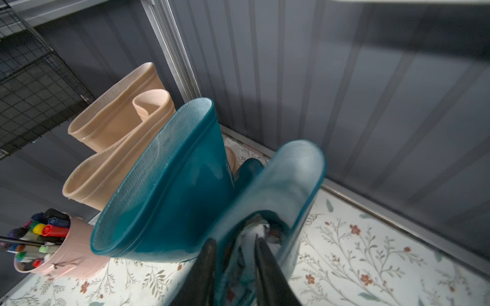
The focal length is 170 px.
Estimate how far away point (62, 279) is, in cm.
37.4
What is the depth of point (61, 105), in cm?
25.0
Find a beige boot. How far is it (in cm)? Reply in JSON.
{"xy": [94, 181], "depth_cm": 16.4}
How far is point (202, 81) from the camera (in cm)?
52.4
